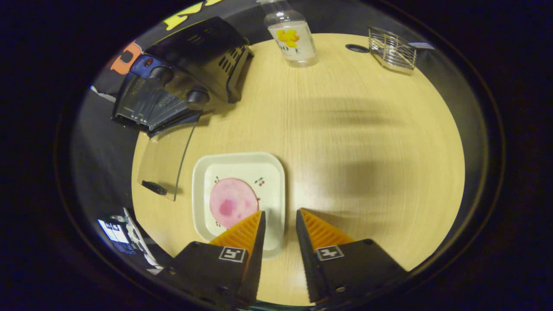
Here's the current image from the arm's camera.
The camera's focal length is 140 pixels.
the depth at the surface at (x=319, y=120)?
approximately 0.168 m
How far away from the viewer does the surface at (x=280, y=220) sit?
approximately 0.144 m
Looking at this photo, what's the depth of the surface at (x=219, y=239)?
approximately 0.084 m
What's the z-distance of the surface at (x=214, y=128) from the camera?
approximately 0.230 m
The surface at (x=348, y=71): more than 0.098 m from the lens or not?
yes
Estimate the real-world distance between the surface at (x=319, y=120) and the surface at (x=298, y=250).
approximately 0.188 m
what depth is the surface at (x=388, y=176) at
approximately 0.123 m
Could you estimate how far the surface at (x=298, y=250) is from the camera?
approximately 0.135 m
